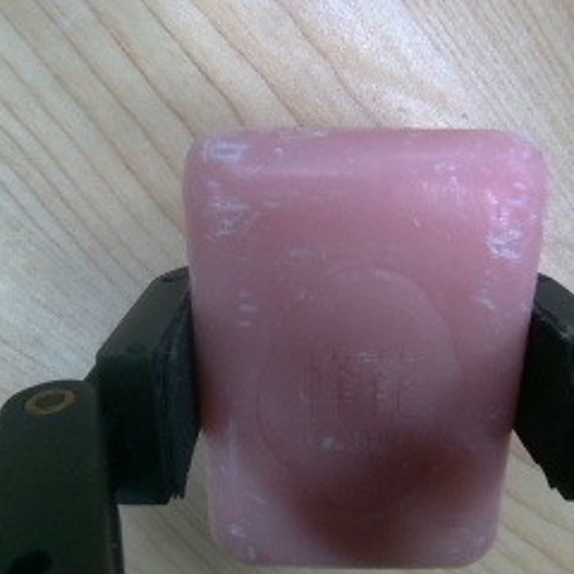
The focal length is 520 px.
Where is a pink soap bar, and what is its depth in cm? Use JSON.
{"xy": [364, 230], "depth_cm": 6.9}
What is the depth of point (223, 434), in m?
0.082
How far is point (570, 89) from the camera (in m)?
0.104
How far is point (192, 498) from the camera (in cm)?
12.7
